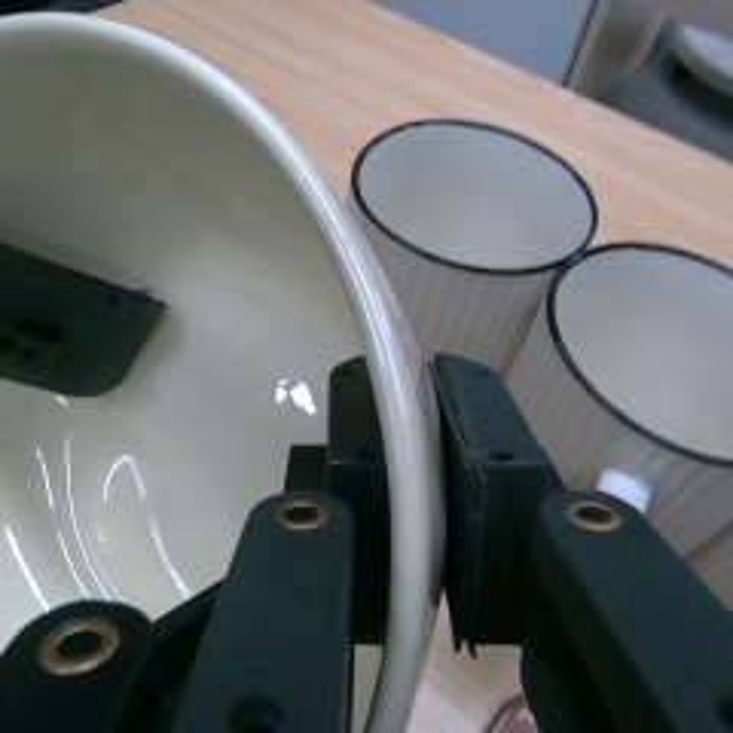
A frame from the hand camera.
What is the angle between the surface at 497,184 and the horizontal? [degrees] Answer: ~71 degrees
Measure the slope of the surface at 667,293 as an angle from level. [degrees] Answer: ~69 degrees
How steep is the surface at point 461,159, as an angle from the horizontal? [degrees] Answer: ~69 degrees
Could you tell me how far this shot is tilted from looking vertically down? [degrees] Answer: ~40 degrees
